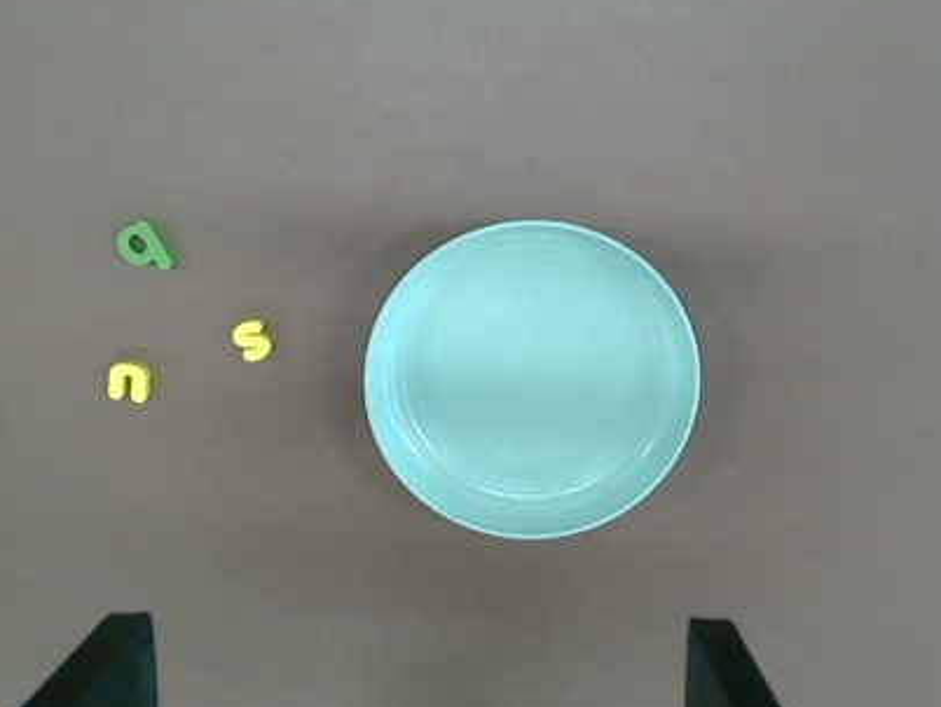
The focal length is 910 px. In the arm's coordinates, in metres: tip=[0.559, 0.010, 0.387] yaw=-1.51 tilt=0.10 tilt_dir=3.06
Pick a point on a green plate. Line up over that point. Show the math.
Green plate: at (534, 380)
Spot straight below the gripper: (474, 272)
Gap right in the image ≈ 0.037 m
Gap up in the image ≈ -0.068 m
Image right, in the arm's axes = (cos(yaw), sin(yaw)) = (cos(-1.51), sin(-1.51)) = (0.061, -0.998)
Image up, in the arm's axes = (-sin(yaw), cos(yaw)) = (0.998, 0.061)
Move = gap right × image right + gap up × image up = 0.037 × (0.061, -0.998) + (-0.068) × (0.998, 0.061) = (-0.066, -0.041) m
New position = tip + move = (0.559, 0.010) + (-0.066, -0.041) = (0.493, -0.031) m
Length of the move = √((-0.066)² + (-0.041)²) = 0.078 m
Already lined up (within 0.02 m)? 0.078 ≥ 0.02, so no
